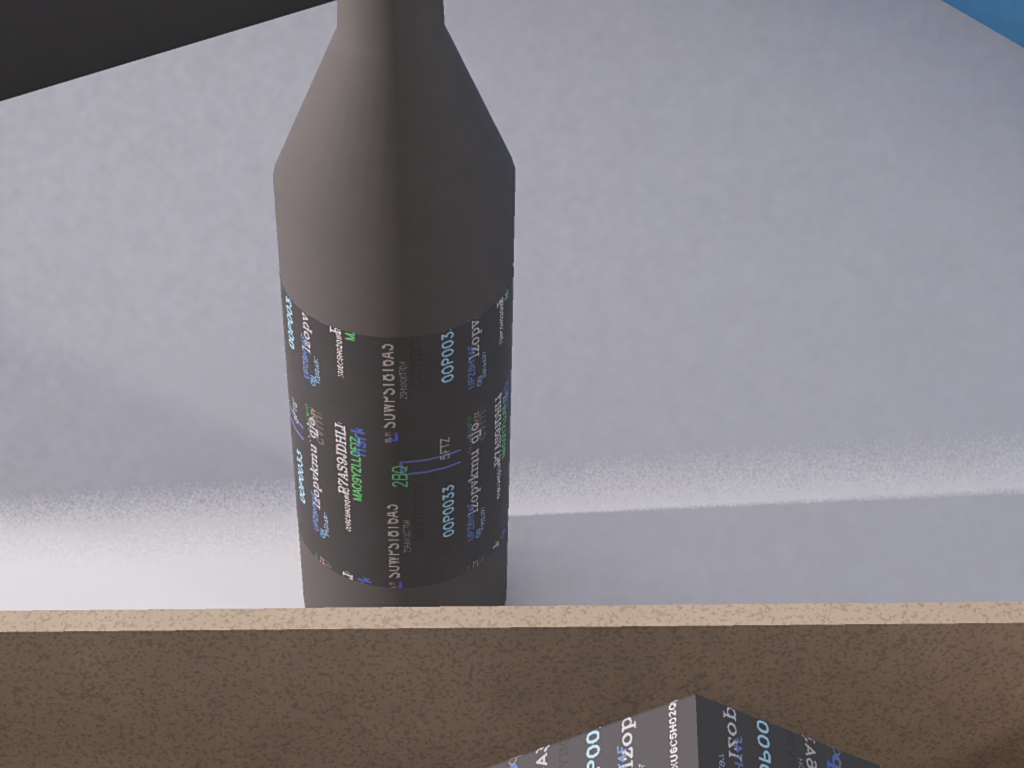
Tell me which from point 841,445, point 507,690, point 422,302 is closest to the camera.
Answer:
point 507,690

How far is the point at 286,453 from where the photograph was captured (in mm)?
787

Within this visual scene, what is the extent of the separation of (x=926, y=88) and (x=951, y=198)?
10.3 centimetres

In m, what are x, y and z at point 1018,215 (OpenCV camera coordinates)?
(0.241, -0.080, 0.927)

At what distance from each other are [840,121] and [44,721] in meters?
0.61

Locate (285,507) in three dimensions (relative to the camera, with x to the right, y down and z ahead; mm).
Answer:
(-89, 48, 762)

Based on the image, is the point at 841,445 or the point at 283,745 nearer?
the point at 283,745

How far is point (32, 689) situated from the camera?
49.2 cm

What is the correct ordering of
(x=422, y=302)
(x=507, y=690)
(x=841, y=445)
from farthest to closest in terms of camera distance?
(x=841, y=445) → (x=422, y=302) → (x=507, y=690)

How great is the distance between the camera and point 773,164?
95.8 cm

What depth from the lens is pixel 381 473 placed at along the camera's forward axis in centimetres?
64.0

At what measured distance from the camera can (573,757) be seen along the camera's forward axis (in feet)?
1.27

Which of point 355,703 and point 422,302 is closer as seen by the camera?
point 355,703

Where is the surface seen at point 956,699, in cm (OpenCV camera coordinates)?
(11.5, 8.2, 50.4)

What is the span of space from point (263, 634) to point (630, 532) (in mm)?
293

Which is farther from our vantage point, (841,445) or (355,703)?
(841,445)

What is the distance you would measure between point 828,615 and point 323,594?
0.829 ft

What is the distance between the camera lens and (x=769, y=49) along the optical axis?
3.430 ft

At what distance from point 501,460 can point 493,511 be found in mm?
20

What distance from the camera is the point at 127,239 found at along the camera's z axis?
0.90 m

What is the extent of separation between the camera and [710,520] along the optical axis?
2.495 feet

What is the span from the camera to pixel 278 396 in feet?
2.67

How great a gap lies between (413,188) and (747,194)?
1.276 feet
